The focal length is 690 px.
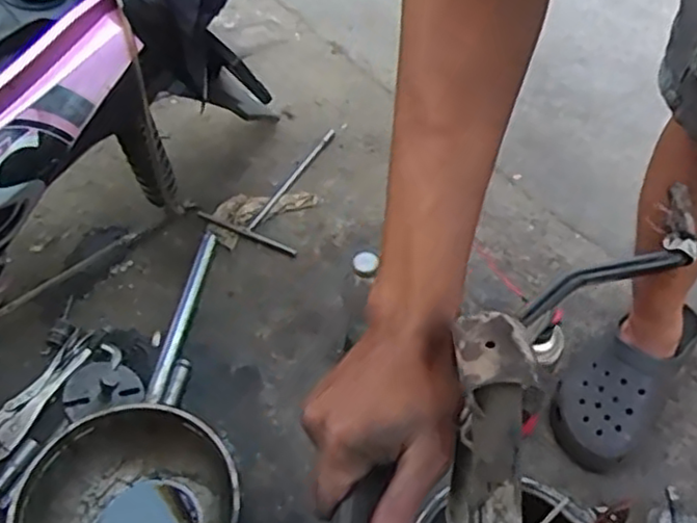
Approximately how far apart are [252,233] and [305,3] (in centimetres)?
71.4

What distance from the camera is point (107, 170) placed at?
4.114 feet

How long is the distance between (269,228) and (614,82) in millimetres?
731

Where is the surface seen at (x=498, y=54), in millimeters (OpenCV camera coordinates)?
(78, -109, 366)

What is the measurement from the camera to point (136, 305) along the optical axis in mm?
1068

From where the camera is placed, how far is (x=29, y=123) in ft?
2.381

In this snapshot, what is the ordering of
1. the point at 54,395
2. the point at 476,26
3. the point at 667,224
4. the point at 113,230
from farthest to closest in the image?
1. the point at 113,230
2. the point at 54,395
3. the point at 667,224
4. the point at 476,26

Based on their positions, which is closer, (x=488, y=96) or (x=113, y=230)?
(x=488, y=96)

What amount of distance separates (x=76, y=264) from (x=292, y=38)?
0.708m

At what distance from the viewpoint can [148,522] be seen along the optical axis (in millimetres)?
834

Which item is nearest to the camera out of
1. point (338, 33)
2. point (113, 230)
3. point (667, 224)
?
point (667, 224)

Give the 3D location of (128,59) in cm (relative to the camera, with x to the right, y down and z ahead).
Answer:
(-25.4, -23.1, 77.5)

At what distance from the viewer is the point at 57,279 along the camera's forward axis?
1.069m

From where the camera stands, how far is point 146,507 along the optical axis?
85.0cm

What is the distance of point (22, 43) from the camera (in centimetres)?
71.1

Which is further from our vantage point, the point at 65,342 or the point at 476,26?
the point at 65,342

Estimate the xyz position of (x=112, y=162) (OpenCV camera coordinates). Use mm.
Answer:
(-435, -181, 1242)

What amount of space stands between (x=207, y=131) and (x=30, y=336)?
1.736 ft

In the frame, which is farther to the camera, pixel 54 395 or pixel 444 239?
pixel 54 395

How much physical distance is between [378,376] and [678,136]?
47.8 cm

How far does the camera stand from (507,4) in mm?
361

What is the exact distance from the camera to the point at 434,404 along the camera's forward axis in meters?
0.357

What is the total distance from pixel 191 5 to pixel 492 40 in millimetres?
503
